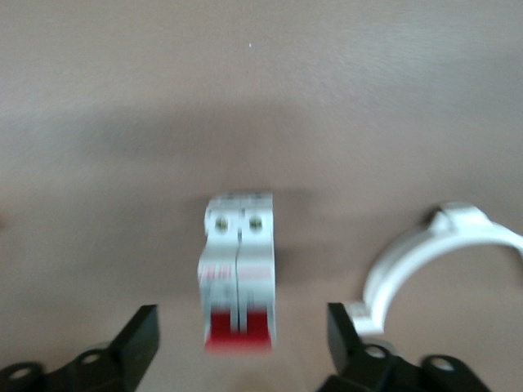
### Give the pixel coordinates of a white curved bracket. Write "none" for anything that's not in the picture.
(425, 253)

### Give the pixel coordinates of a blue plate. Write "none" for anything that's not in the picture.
none

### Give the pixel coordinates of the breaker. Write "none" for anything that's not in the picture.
(238, 270)

